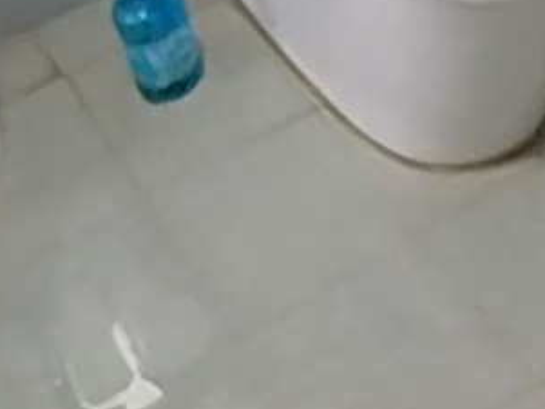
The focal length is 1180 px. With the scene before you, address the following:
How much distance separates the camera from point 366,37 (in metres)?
1.530

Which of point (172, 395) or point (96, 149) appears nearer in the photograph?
point (172, 395)

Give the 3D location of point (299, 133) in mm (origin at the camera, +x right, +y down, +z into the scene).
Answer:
(39, -101, 1680)

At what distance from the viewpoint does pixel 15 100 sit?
1694 mm

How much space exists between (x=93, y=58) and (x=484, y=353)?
0.728 meters

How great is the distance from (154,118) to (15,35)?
0.777 ft

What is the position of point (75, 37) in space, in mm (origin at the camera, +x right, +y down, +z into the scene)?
(-284, -243, 1769)

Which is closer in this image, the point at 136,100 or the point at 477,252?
the point at 477,252

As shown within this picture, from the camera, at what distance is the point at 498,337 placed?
1469 millimetres

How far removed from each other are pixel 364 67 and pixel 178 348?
44.1 cm

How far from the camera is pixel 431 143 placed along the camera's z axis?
161.1 centimetres

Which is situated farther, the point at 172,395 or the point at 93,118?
the point at 93,118

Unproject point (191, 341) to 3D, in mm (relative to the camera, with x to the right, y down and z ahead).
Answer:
(-105, 178, 1542)

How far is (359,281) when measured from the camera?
149.8cm

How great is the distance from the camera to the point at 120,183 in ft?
5.419

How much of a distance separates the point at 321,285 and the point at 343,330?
12.8 cm

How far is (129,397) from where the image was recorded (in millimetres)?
1485

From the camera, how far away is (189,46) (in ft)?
5.399

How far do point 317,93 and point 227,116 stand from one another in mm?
136

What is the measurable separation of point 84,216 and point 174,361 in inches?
9.72

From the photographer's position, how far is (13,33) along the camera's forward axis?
68.61 inches
